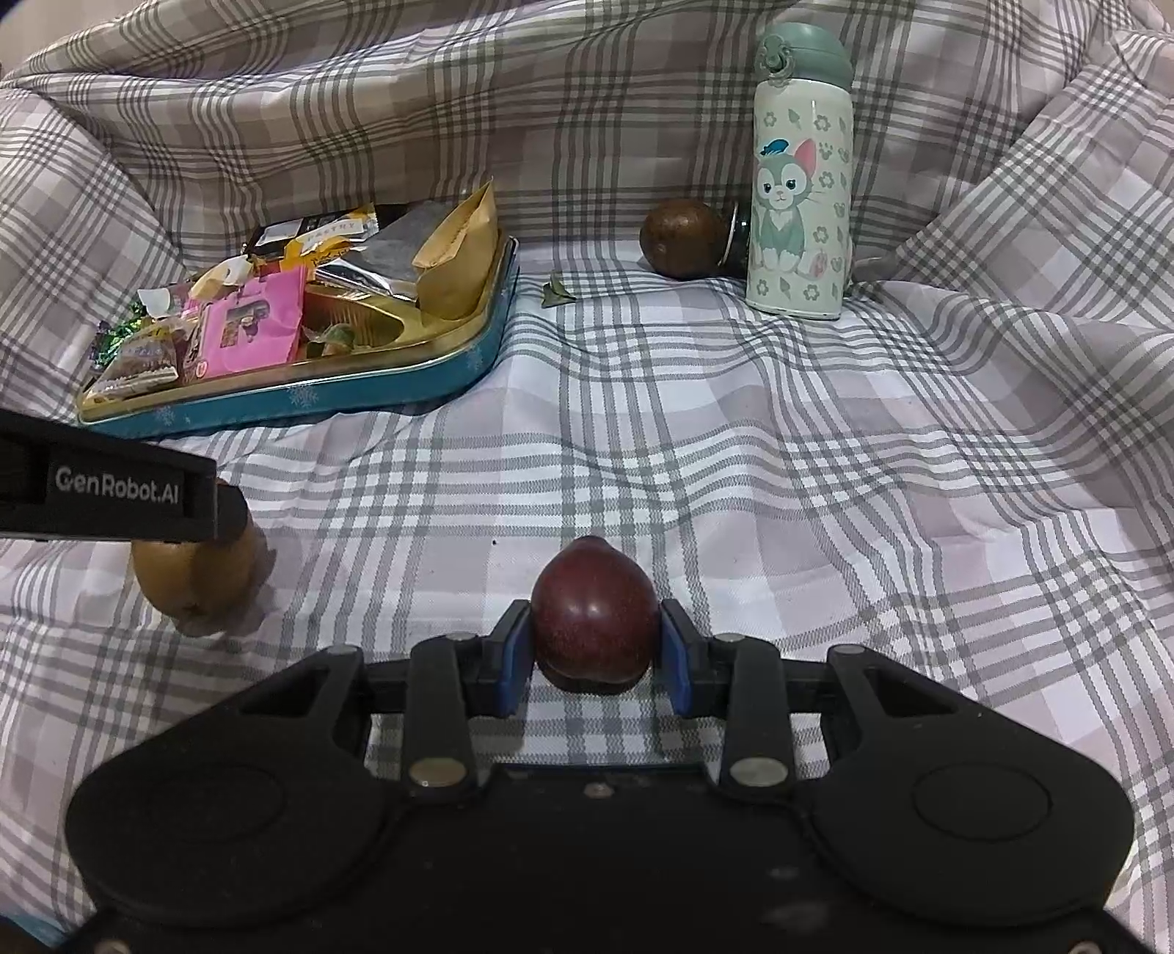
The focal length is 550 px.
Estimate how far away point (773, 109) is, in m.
0.258
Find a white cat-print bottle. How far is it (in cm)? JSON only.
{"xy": [800, 183], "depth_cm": 27.1}
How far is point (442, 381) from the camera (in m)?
0.243
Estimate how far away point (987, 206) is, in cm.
25.3
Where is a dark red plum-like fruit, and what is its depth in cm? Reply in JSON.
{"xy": [595, 613], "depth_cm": 12.5}
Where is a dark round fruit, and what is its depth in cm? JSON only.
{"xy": [683, 238], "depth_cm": 34.3}
